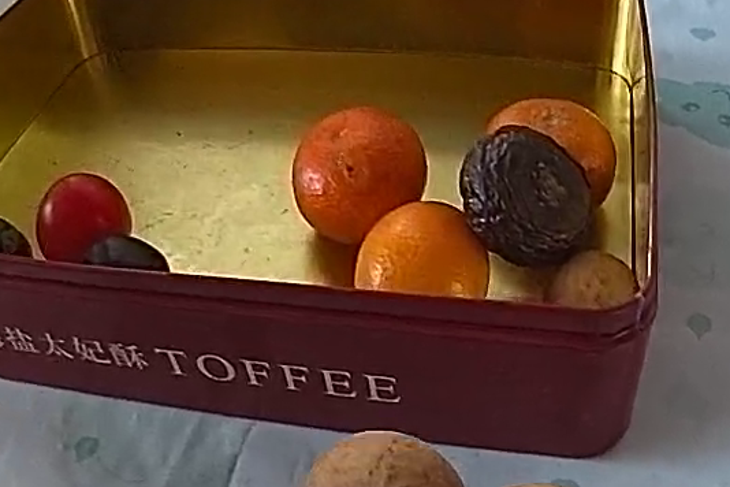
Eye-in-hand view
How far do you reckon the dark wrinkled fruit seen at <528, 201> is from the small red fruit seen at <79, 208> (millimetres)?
132 mm
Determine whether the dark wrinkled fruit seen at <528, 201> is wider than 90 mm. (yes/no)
No
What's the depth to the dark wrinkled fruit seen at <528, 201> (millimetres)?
210 mm
